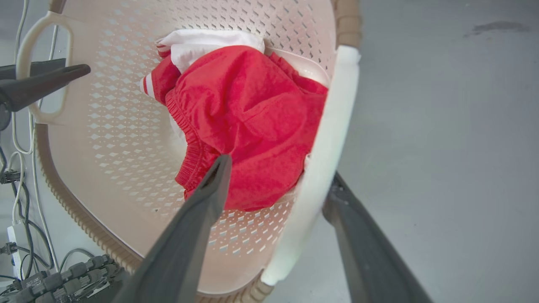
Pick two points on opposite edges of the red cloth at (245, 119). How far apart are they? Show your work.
Physical size ≈ 18.0 cm
Edges: (231, 46), (263, 207)
Size in pixels = √((263 - 231)² + (207 - 46)²) = 164 px
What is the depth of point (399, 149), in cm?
22.2
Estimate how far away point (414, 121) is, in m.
0.21
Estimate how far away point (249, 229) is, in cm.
20.3
